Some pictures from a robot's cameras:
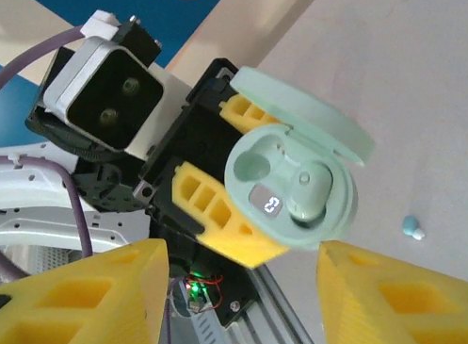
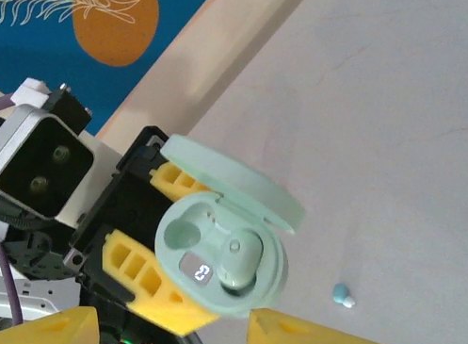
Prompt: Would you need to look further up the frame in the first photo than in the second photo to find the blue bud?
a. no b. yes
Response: b

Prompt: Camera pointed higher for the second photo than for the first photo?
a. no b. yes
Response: b

